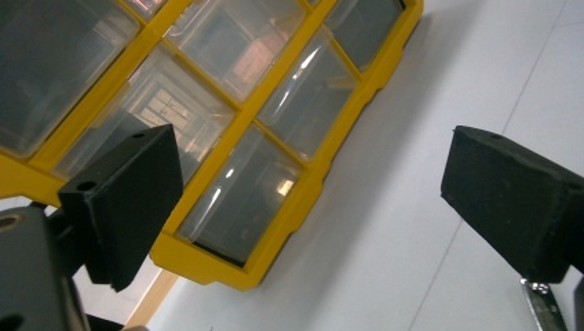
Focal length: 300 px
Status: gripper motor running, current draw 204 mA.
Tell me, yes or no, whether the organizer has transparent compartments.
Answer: Yes, it does.
Distance of the white table seen at 427,138 from the lens, in m? Digits only.
Answer: 0.267
How far is point 207,174 located from the yellow organizer seen at 303,200, in m? Digits only.
Answer: 0.103
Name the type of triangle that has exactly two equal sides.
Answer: An isosceles triangle
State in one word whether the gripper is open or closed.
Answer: Open
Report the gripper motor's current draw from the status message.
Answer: The gripper motor's current draw is 204 mA.
Which one is farther, camera-wise: point 266,208 or point 485,193?
Answer: point 266,208
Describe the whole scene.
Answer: A yellow-framed organizer with clear compartments sits at an angle on a pale, smooth surface. Two dark gripper fingers reach in from the left and right sides of the view, with a gap between them.
